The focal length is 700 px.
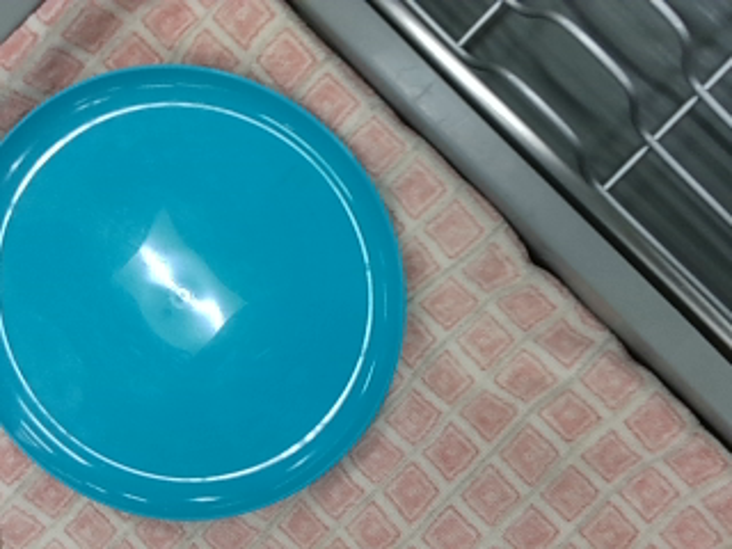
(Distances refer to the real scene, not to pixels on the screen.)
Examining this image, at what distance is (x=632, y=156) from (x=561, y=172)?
0.084 metres

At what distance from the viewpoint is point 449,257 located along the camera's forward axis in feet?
0.882

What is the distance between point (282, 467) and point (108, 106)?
15.6 cm

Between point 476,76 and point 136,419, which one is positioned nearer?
point 476,76

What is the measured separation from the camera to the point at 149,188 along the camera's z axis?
0.900 feet

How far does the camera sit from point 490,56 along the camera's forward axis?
0.333 meters

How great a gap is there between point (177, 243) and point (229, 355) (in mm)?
49

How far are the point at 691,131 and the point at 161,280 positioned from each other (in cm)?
24.8

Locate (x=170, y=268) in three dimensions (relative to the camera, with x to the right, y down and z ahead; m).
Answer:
(-0.082, -0.002, 0.277)

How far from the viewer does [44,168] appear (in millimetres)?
276

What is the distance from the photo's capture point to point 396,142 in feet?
0.855

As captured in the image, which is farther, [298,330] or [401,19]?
[298,330]

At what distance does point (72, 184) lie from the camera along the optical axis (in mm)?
276

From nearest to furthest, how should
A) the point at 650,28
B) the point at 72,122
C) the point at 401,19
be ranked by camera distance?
the point at 401,19, the point at 72,122, the point at 650,28

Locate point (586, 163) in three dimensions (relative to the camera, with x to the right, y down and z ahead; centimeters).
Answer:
(9.8, -5.2, 33.1)

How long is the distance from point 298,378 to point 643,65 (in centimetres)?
21.6

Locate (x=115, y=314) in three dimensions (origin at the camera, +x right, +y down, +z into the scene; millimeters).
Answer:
(-104, 16, 279)

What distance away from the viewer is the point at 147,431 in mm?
282

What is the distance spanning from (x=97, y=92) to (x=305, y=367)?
131 millimetres

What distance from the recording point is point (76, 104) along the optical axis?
268 mm

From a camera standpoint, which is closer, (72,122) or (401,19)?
(401,19)

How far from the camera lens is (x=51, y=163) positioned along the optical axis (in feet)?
0.904

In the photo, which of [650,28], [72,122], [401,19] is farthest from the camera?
[650,28]
